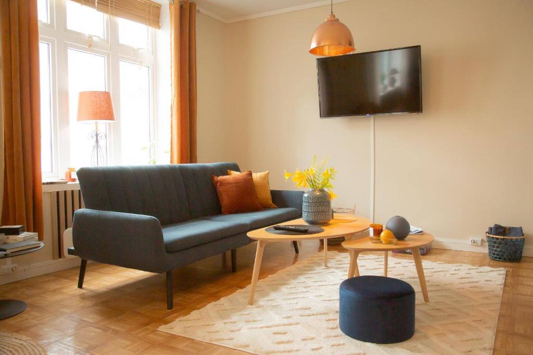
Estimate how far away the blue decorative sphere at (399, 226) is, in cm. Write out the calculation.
Edge pixels: (389, 218), (407, 236)
Real size ~ 16.2 cm
Size in the image = sqrt((407 - 389)**2 + (236 - 218)**2) = 25 px
Focal length ~ 440 px
Depth = focal length * real size / size in the image = 440 * 16.2 / 25 = 285.1 cm
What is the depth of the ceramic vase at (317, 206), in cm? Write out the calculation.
Edge pixels: (317, 189), (317, 225)
Real size ~ 25.1 cm
Size in the image = 225 - 189 = 36 px
Depth = focal length * real size / size in the image = 440 * 25.1 / 36 = 306.8 cm
